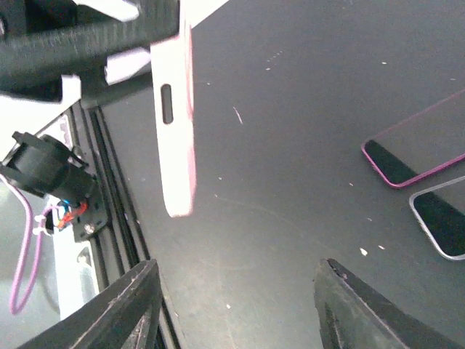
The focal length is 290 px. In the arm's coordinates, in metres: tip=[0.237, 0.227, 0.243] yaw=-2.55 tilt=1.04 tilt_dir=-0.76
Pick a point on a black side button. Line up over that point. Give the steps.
Black side button: pixel (167, 98)
Spot straight below the gripper: (321, 321)
Gap right in the image ≈ -0.022 m
Gap up in the image ≈ 0.071 m
Image right, in the arm's axes = (cos(yaw), sin(yaw)) = (cos(-2.55), sin(-2.55)) = (-0.830, -0.558)
Image up, in the arm's axes = (-sin(yaw), cos(yaw)) = (0.558, -0.830)
Move = gap right * image right + gap up * image up = -0.022 * (-0.830, -0.558) + 0.071 * (0.558, -0.830) = (0.058, -0.047) m
New position = tip + move = (0.237, 0.227) + (0.058, -0.047) = (0.295, 0.180) m
Distance to move = sqrt(0.058^2 + (-0.047)^2) = 0.075 m
Lined up to begin with (within 0.02 m)? 0.075 >= 0.02, so no
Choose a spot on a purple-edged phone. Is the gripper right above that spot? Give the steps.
Purple-edged phone: pixel (425, 143)
Spot straight below the gripper: (321, 321)
Gap right in the image ≈ 0.143 m
Gap up in the image ≈ 0.174 m
Image right, in the arm's axes = (cos(yaw), sin(yaw)) = (cos(-2.55), sin(-2.55)) = (-0.830, -0.558)
Image up, in the arm's axes = (-sin(yaw), cos(yaw)) = (0.558, -0.830)
Move = gap right * image right + gap up * image up = 0.143 * (-0.830, -0.558) + 0.174 * (0.558, -0.830) = (-0.022, -0.224) m
New position = tip + move = (0.237, 0.227) + (-0.022, -0.224) = (0.215, 0.003) m
Distance to move = sqrt((-0.022)^2 + (-0.224)^2) = 0.225 m
Lined up (within 0.02 m)? 0.225 >= 0.02, so no
